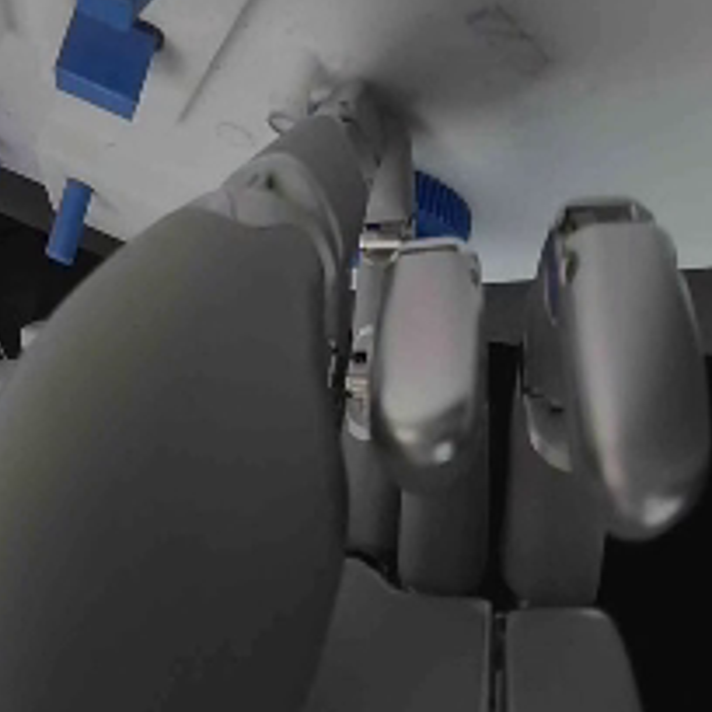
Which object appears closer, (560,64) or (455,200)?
(560,64)

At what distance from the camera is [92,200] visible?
0.755 feet

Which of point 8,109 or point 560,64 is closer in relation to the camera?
point 560,64

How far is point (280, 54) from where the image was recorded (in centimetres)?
10.9

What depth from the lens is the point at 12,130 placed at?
0.197m

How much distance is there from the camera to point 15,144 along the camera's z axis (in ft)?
0.704

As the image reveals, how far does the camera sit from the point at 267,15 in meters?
0.096

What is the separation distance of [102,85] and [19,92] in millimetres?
117

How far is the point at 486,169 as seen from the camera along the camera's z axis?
138 millimetres

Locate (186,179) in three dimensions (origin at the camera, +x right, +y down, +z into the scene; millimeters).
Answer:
(-78, -66, 204)

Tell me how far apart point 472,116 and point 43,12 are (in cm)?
11.5

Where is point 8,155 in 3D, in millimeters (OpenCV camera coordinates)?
(-223, -102, 238)

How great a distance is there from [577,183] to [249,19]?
0.326 feet

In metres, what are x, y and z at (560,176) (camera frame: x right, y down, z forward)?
(0.061, -0.039, 0.130)

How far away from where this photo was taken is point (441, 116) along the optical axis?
120 mm

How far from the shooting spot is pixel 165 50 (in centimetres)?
10.0

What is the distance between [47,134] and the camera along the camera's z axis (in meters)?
0.177

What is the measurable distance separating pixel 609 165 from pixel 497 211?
0.047 meters

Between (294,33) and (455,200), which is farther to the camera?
(455,200)

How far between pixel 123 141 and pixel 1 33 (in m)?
0.075
